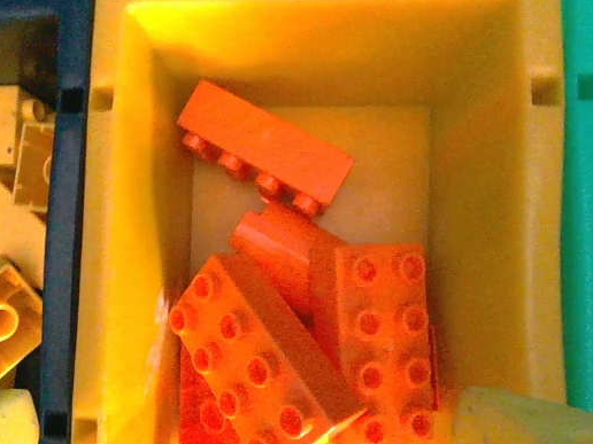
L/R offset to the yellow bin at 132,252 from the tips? The off-center distance of the yellow bin at 132,252 from the gripper centerline is 32 mm to the left.
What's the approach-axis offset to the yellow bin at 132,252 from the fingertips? The fingertips would draw even with the yellow bin at 132,252 after a forward move of 48 mm.
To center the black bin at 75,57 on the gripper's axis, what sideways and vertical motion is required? Getting the TCP in line with the black bin at 75,57 takes 47 mm to the left and 64 mm up.
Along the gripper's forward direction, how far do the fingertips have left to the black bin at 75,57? Projected onto the approach axis, the distance from the fingertips to the black bin at 75,57 comes to 66 mm.
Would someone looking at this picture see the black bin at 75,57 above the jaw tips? Yes.
